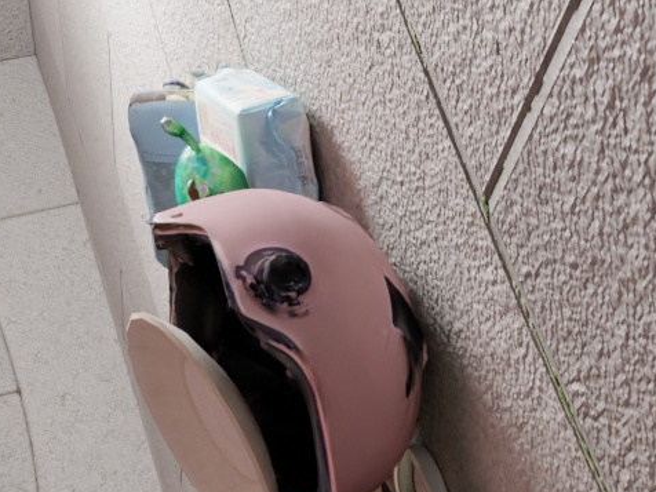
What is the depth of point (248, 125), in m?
1.03
